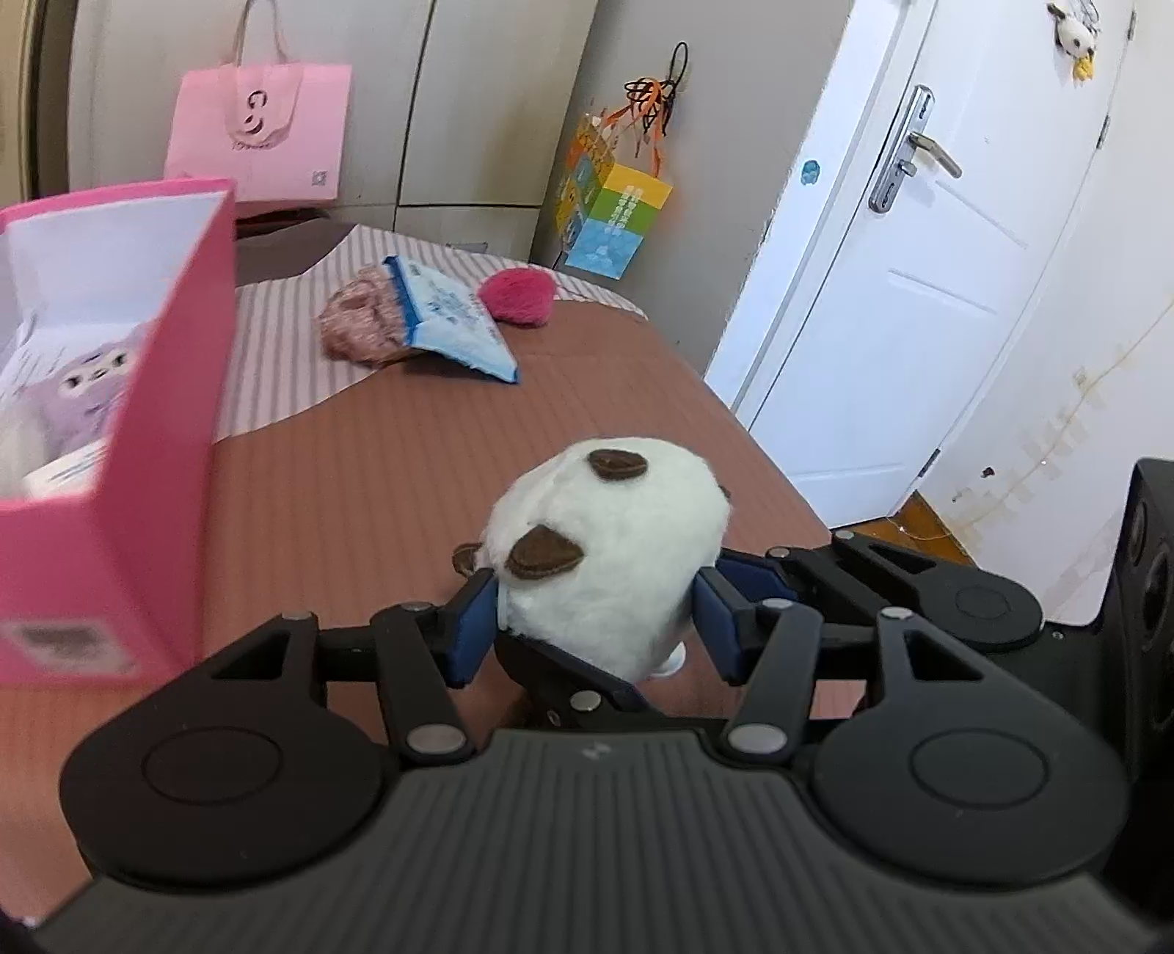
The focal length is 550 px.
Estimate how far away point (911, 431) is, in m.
1.22
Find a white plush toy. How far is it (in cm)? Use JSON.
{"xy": [596, 544], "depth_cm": 13.7}
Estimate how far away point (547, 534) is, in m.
0.14
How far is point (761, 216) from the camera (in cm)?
67.3
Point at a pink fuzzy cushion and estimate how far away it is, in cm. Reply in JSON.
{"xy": [519, 296], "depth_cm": 41.0}
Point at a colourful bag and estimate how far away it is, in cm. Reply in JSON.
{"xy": [609, 203], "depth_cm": 78.5}
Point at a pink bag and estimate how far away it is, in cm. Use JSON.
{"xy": [263, 127], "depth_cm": 65.8}
